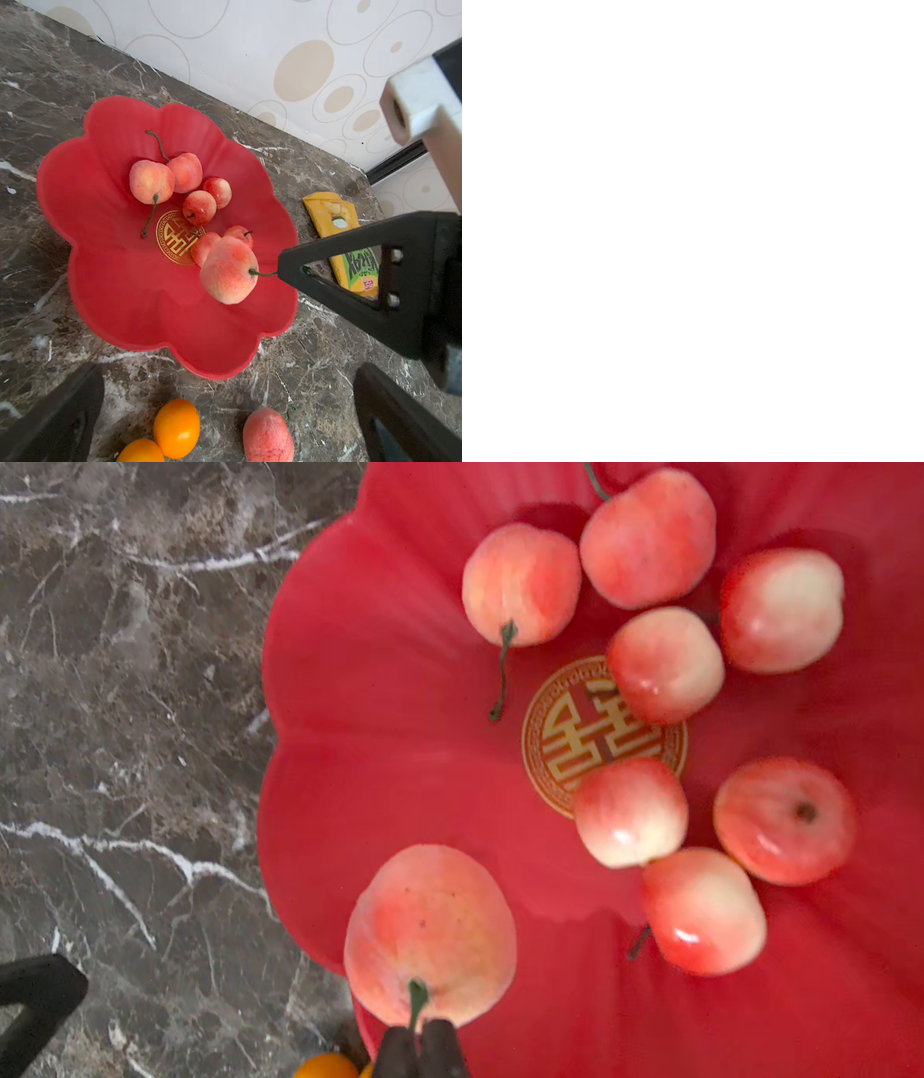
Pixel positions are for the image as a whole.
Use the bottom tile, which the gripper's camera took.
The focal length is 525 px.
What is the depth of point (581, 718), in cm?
20.4
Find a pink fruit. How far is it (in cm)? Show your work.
Position in the image: (431, 928)
Opposite edges: (345, 938), (517, 938)
Size in pixels = 517 − 345 = 172 px
Actual size ≈ 4.0 cm
Distance from the camera = focal length × actual size ÷ size in pixels = 525 × 4.0 ÷ 172 = 12.2 cm
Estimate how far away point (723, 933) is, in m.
0.149
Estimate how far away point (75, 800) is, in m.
0.338
